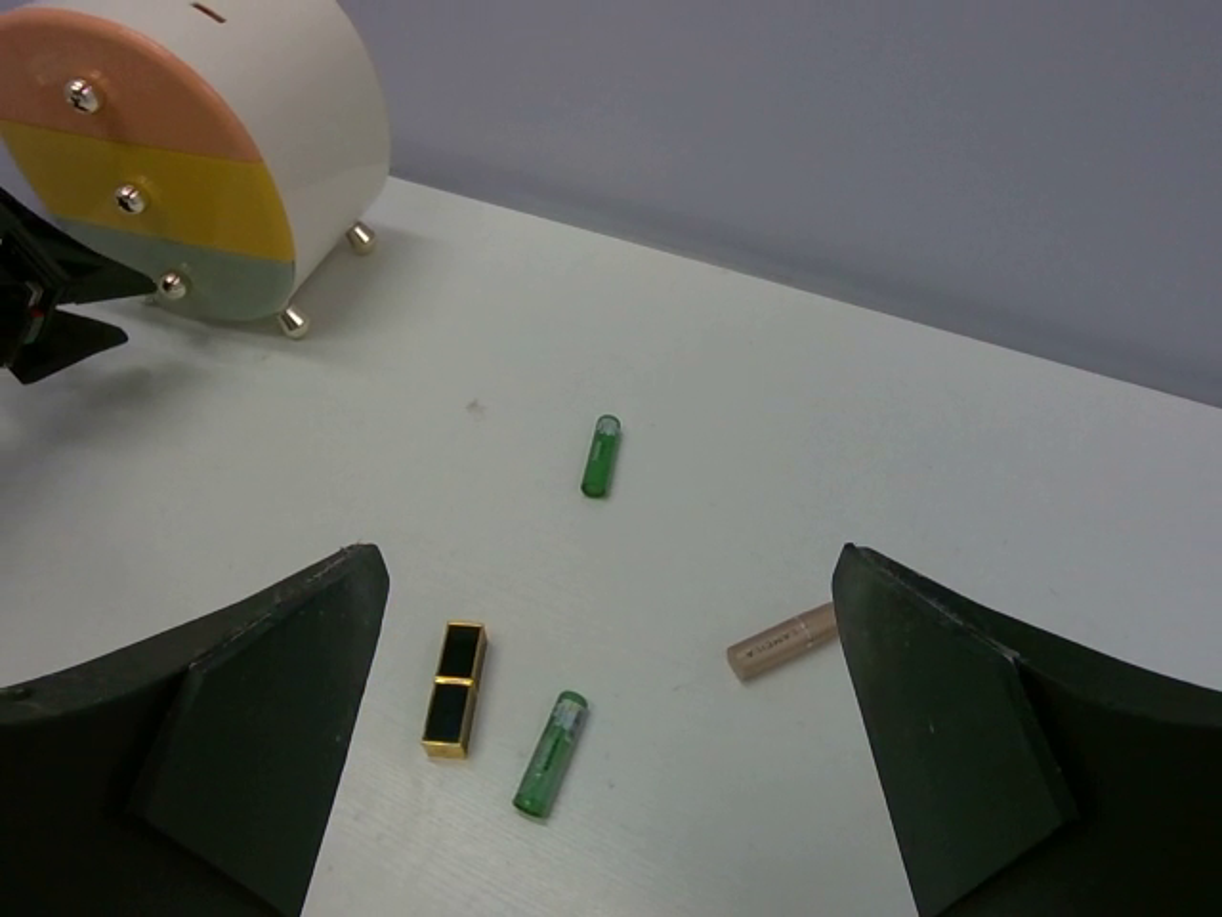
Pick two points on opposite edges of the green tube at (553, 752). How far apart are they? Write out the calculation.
Physical span ≈ 6.8 cm
Edge pixels: (528, 814), (578, 694)
Span in pixels = √((578 - 528)² + (814 - 694)²) = 130 px
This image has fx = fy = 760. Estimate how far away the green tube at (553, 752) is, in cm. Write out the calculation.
Distance = focal length × physical span / span in pixels = 760 × 6.8 / 130 = 39.8 cm
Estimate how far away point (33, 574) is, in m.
0.494
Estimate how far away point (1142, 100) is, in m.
0.506
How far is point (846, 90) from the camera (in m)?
0.584
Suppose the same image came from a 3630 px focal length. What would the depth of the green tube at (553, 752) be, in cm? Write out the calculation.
Distance = focal length × physical span / span in pixels = 3630 × 6.8 / 130 = 189.9 cm
